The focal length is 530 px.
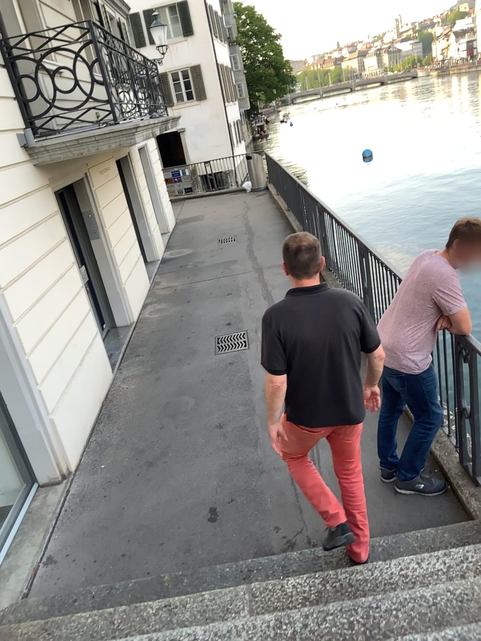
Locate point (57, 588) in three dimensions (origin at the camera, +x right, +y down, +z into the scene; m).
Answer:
(-1.10, 1.61, 3.18)

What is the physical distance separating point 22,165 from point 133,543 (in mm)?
3260

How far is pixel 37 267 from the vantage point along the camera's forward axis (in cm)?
462

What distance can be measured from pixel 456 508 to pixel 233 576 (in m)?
1.46

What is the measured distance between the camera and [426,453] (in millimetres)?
3723

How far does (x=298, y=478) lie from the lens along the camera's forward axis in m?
2.77

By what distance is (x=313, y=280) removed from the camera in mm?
2404

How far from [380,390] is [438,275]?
2.89 ft

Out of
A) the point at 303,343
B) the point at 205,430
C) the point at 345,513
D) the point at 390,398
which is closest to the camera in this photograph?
the point at 303,343

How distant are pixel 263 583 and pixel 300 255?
1.70m

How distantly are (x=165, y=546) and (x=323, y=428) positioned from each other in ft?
5.30

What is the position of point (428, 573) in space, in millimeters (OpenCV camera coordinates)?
(896, 1222, 2559)

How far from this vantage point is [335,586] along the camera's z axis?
2.57 m

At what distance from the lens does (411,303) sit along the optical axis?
3.11 metres

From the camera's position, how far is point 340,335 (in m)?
2.40

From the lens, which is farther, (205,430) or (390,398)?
(205,430)

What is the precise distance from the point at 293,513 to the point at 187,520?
2.41 feet

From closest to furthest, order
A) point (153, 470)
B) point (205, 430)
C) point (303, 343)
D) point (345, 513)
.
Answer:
point (303, 343)
point (345, 513)
point (153, 470)
point (205, 430)

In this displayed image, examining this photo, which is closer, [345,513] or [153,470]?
[345,513]

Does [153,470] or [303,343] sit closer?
[303,343]

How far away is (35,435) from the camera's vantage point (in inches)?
167

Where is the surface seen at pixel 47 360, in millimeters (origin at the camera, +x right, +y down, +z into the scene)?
(-1628, 352, 4484)

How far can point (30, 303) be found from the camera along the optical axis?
14.3 ft
